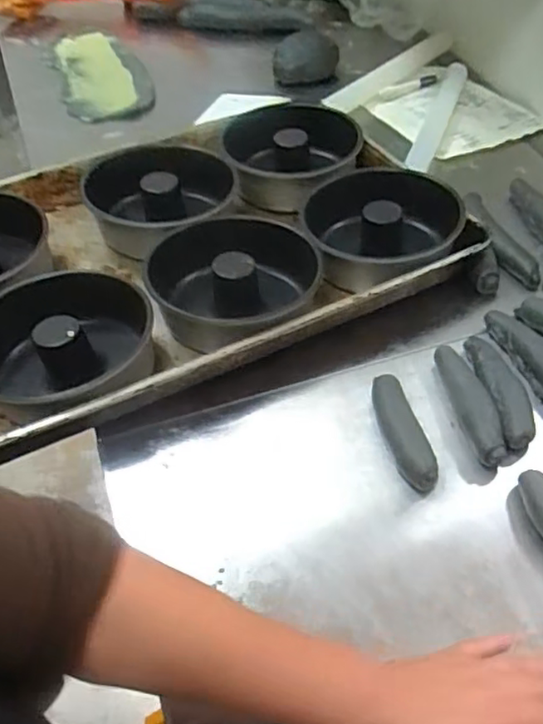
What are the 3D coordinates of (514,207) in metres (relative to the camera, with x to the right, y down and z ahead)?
(0.307, -0.177, 0.802)

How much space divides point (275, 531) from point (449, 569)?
144 millimetres

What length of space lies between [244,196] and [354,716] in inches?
24.44

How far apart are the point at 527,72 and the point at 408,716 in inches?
38.83

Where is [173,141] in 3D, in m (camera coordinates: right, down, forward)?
(-0.112, -0.251, 0.851)

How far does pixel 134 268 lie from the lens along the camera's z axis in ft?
2.488

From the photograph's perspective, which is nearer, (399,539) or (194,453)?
(399,539)

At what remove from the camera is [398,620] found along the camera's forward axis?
1.391 feet

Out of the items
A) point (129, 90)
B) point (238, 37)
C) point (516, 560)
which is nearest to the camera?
point (516, 560)

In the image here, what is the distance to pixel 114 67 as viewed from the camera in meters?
1.126

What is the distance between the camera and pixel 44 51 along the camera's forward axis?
46.88 inches

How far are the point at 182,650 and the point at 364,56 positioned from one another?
1020mm

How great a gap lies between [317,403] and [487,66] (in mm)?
769

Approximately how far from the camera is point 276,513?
1.675 ft

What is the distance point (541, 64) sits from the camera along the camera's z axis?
99.1 centimetres

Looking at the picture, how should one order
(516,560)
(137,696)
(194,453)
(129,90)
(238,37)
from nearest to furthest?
(516,560) < (194,453) < (137,696) < (129,90) < (238,37)

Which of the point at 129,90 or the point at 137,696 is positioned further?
the point at 129,90

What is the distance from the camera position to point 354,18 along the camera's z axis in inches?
46.88

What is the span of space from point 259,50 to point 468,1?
0.358 m

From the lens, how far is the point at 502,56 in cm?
105.0

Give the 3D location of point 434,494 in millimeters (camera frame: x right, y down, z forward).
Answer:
(142, 119, 508)

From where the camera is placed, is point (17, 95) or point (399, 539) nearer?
point (399, 539)

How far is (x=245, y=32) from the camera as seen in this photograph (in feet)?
4.026
